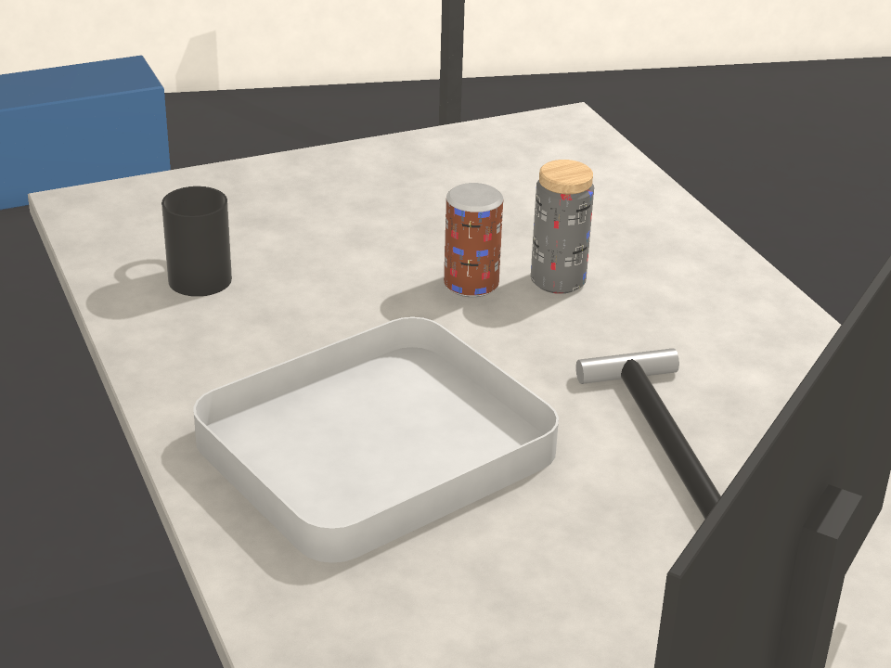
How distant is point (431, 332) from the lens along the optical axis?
173.9 centimetres

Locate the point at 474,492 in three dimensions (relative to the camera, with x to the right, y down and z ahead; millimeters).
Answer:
(29, 154, 1531)

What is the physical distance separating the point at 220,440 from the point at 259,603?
0.20m

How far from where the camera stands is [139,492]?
8.787ft

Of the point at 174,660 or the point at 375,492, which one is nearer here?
the point at 375,492

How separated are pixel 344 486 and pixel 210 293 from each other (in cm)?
39.7

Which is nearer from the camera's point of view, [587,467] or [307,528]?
[307,528]

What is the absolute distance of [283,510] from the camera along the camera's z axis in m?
1.47

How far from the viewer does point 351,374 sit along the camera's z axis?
1.71 metres

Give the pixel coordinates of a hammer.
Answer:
(655,412)

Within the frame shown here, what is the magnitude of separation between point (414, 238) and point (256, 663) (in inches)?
29.46

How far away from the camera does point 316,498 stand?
1531 mm

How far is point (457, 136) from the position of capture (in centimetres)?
221.1

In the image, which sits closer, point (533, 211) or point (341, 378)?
point (341, 378)

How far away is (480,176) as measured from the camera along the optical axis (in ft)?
6.93

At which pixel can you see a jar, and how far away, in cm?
(561, 226), 180.9 cm

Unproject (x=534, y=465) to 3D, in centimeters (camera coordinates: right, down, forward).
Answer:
(8.9, 13.2, 157.1)

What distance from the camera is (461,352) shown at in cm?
170.5

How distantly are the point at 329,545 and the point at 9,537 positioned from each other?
128.6 cm
